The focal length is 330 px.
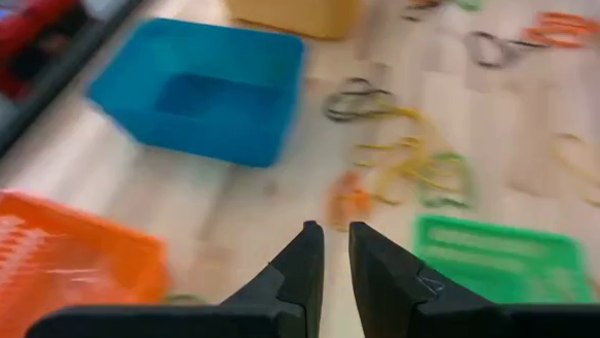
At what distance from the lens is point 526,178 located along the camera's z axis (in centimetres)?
31.3

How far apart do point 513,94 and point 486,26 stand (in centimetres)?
12.3

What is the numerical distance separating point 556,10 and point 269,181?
0.457 metres

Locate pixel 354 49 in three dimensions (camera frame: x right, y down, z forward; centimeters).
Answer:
(6.8, -14.9, 42.0)

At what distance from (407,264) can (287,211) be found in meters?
0.236

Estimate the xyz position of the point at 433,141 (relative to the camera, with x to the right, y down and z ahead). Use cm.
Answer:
(13.7, -2.8, 34.0)

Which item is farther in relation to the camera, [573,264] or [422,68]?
[422,68]

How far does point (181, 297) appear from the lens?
26.8 centimetres

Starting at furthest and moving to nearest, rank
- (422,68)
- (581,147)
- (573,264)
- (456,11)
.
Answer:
(456,11) > (422,68) > (581,147) > (573,264)

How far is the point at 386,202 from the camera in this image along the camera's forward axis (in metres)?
0.306

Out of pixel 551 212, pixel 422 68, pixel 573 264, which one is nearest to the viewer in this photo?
pixel 573 264

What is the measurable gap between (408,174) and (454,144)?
0.063 metres

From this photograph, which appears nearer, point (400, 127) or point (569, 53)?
point (400, 127)

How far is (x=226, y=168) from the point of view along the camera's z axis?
1.093 ft

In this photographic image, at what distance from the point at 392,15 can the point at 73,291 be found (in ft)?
1.555

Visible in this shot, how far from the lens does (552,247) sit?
0.741ft

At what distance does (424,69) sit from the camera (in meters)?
0.397

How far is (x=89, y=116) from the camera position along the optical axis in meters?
0.377

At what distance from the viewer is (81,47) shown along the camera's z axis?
0.419 metres

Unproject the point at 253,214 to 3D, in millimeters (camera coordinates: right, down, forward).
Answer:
(-43, 42, 305)

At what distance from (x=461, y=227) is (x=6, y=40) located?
5.439 ft

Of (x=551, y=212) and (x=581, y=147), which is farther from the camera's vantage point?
(x=581, y=147)

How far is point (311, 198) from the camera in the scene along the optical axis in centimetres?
31.2
